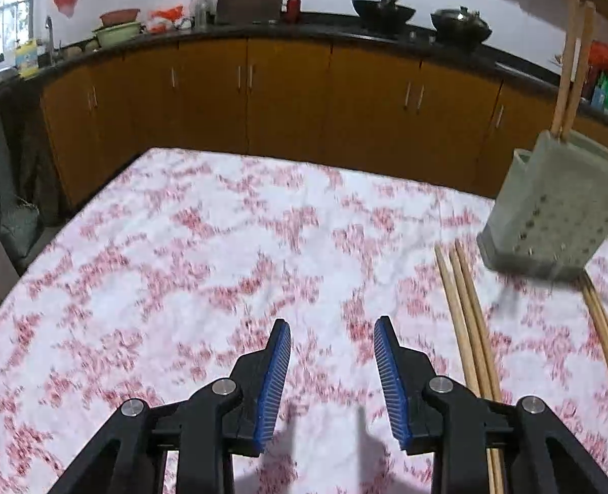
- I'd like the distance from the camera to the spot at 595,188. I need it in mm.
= 175
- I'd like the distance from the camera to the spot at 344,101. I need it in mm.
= 1266
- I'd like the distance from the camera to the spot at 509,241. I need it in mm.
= 239
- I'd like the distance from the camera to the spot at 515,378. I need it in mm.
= 175
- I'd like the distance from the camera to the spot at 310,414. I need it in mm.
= 164
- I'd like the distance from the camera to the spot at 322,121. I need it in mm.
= 1350
